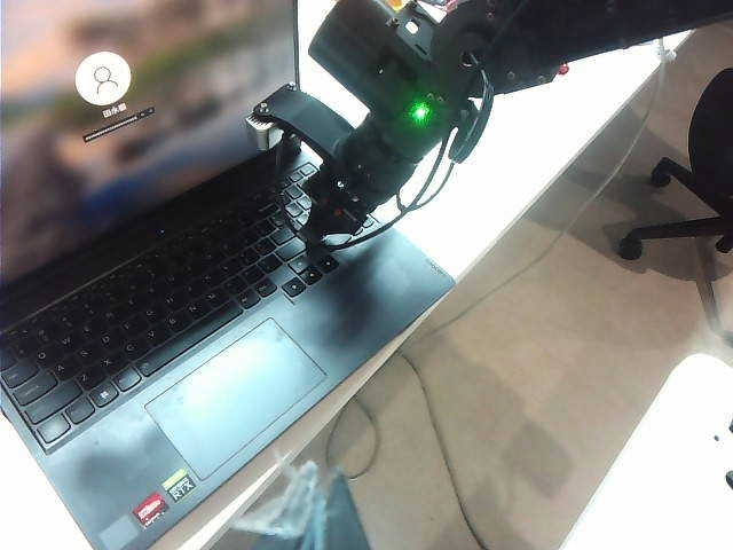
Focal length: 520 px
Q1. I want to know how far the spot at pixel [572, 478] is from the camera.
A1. The depth is 117.2 cm.

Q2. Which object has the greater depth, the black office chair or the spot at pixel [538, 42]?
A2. I'd go with the black office chair.

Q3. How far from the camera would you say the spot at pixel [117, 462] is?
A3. Somewhere near 37.5 cm.

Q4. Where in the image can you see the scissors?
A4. The camera can't see the scissors from here.

